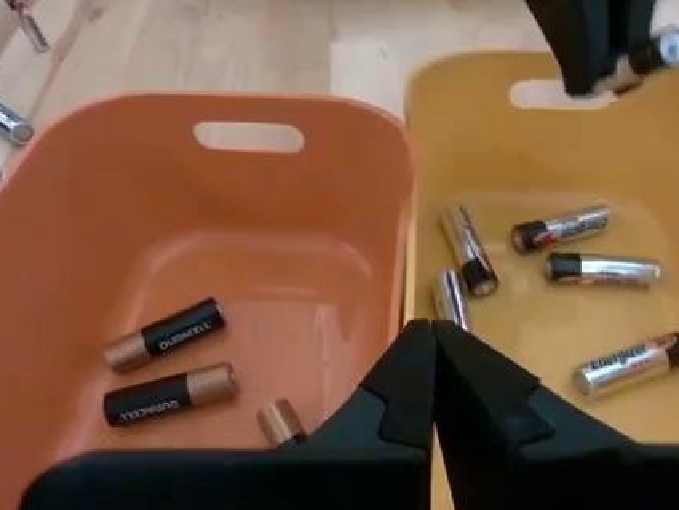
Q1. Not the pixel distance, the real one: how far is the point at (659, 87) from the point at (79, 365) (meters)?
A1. 0.269

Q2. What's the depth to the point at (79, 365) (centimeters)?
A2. 21.8

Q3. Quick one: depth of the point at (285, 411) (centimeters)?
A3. 20.3

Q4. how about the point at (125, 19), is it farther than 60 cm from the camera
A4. Nope.

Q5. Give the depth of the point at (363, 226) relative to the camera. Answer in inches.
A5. 9.0

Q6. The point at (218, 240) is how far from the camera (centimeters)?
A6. 25.8

